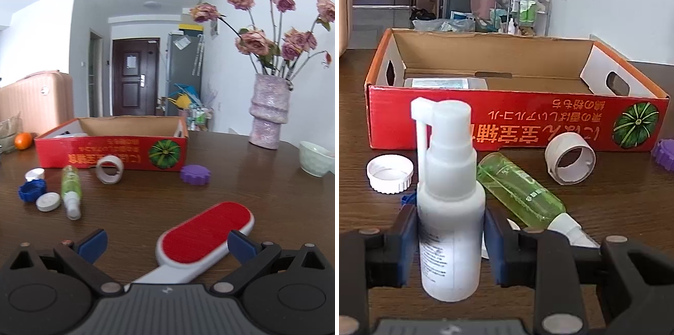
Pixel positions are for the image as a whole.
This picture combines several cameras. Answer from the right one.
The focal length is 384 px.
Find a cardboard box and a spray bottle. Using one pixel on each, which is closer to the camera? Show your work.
Cardboard box: at (516, 107), depth ~ 36.9 cm
Spray bottle: at (448, 204), depth ~ 12.9 cm
Comparison: 12.9 < 36.9
Closer: spray bottle
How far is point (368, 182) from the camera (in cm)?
33.9
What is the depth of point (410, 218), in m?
0.126
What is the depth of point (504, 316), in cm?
22.1
